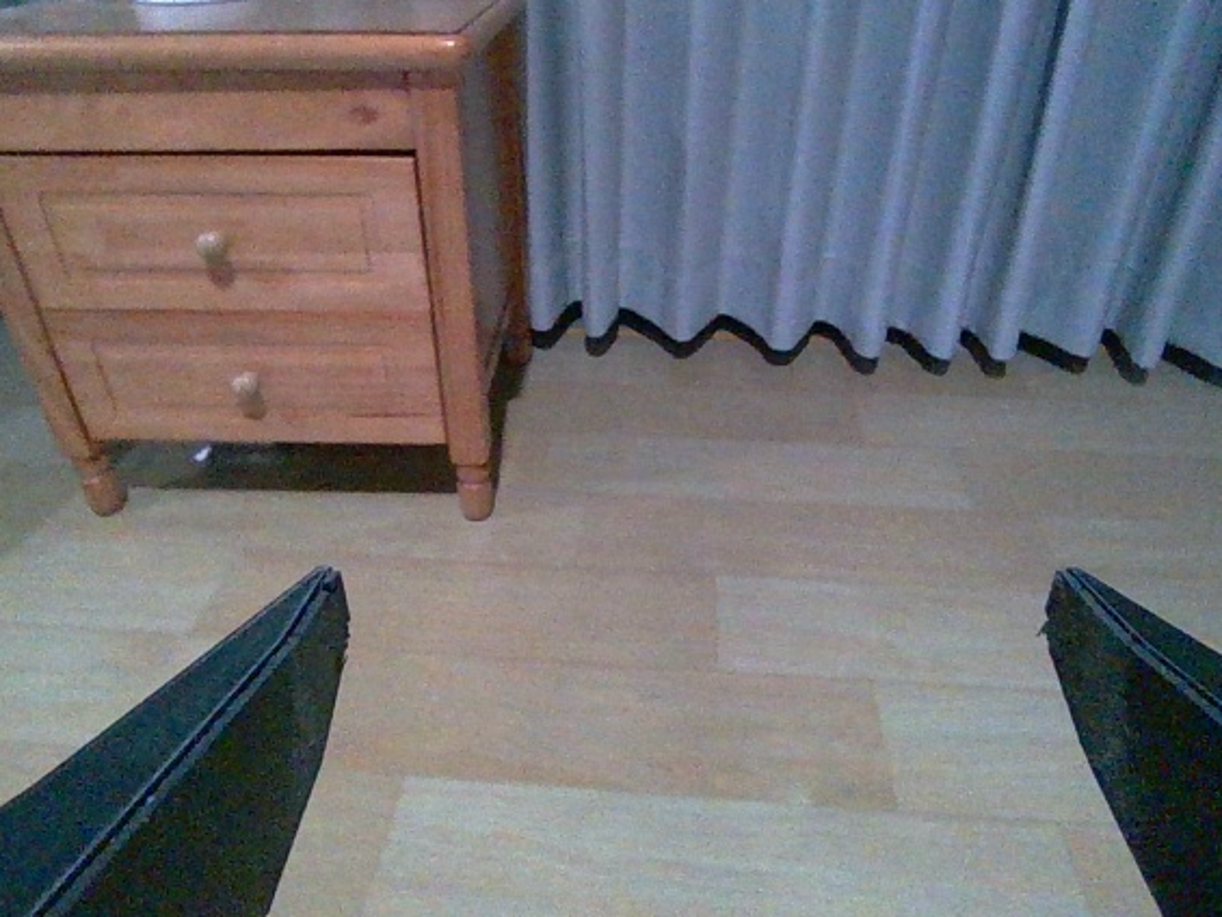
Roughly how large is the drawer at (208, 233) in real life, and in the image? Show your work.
Actual size: about 37.3 cm
Endpoints: (11, 233), (420, 233)
Size in pixels = 420 - 11 = 409 px
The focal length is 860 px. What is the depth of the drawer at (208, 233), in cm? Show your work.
Depth = focal length * actual size / size in pixels = 860 * 37.3 / 409 = 78.4 cm
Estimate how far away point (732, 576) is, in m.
0.90
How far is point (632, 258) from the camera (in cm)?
119.7
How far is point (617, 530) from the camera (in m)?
0.96
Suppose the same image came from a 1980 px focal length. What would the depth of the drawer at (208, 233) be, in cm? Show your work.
Depth = focal length * actual size / size in pixels = 1980 * 37.3 / 409 = 180.6 cm
